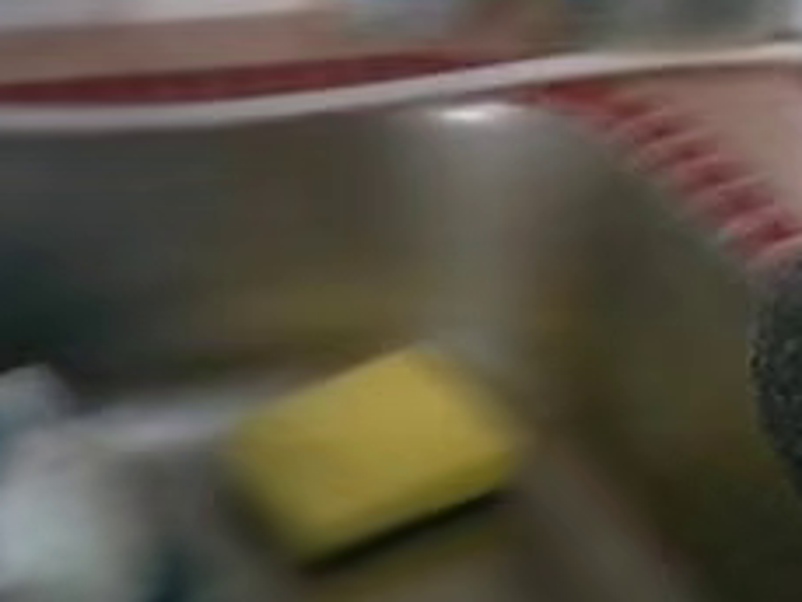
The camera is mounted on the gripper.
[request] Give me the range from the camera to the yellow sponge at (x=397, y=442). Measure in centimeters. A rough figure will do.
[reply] 54 cm or so.
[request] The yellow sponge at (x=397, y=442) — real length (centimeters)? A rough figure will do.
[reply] I'd guess 11 cm.
